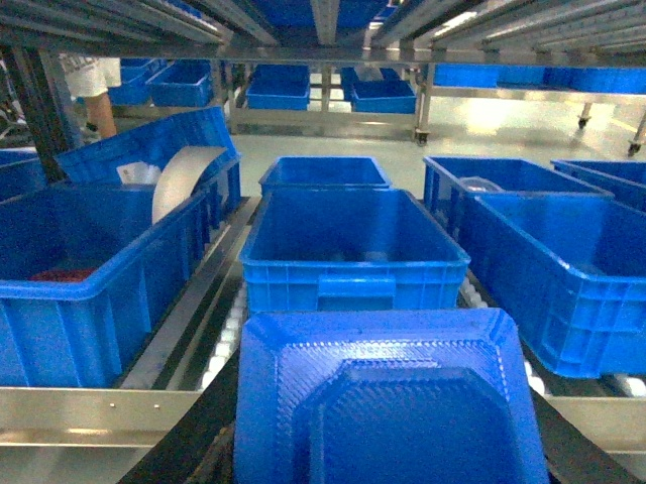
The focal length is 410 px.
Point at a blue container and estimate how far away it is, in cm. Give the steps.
Pixel: (425, 388)
Edges: (238, 396), (529, 396)
Size in the image = 529 - 238 = 291 px
Physical size: about 4.5 cm
Distance from the camera = focal length * physical size / size in the image = 410 * 4.5 / 291 = 6.3 cm
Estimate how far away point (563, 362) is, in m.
0.588
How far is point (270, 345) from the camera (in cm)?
6.5
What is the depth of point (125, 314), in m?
0.569
